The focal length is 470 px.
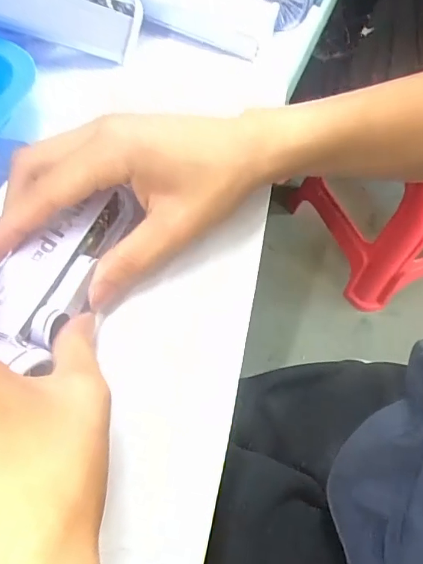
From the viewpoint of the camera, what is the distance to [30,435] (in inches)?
5.89

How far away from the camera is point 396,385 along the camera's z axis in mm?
396

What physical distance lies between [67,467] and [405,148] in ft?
0.825

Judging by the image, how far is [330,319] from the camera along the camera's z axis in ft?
3.380

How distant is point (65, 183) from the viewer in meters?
0.209

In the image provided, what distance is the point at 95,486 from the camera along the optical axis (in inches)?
6.18

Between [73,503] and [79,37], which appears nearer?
[73,503]

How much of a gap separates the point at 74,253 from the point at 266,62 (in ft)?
1.494

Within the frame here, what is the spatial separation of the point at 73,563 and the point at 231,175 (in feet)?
0.550

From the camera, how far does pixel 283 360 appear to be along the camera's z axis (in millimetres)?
1009

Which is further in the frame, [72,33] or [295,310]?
[295,310]

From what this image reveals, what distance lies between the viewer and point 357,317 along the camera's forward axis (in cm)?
102.9

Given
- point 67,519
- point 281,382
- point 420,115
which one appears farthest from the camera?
point 281,382

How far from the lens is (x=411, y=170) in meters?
0.297

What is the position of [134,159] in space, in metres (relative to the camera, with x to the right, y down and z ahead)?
(-0.034, -0.055, 0.209)

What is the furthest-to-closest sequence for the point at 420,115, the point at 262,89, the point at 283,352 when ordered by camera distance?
1. the point at 283,352
2. the point at 262,89
3. the point at 420,115

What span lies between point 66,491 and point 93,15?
10.79 inches

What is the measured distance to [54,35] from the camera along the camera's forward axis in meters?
0.294

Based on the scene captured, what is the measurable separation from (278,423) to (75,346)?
0.226m

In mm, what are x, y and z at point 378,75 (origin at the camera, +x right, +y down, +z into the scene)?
(232, -287, 646)

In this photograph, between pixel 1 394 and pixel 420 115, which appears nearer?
pixel 1 394

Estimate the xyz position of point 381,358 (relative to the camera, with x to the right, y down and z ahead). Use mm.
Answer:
(363, 163, 1000)
